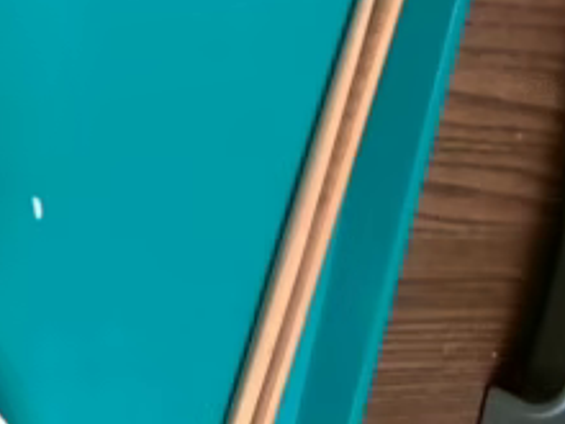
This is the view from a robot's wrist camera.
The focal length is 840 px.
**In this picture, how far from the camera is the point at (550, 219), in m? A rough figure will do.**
Estimated at 0.33 metres.

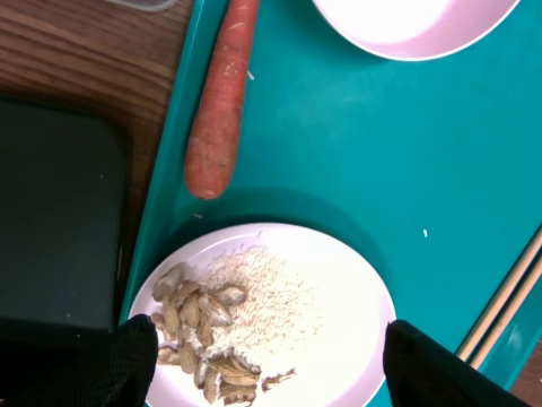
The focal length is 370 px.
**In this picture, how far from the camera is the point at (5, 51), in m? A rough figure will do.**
Estimated at 0.21 metres.

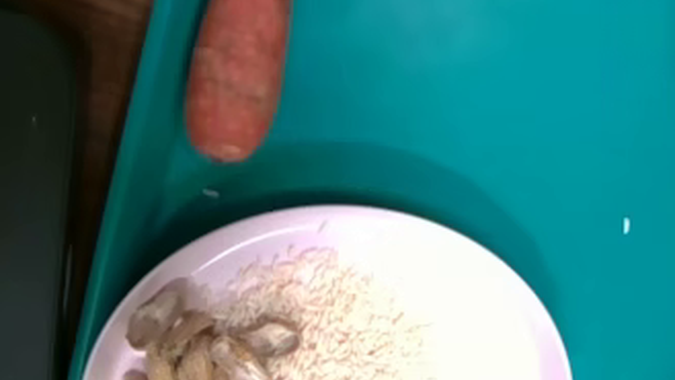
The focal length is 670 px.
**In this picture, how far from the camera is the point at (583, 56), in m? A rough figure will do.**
Estimated at 0.23 metres.

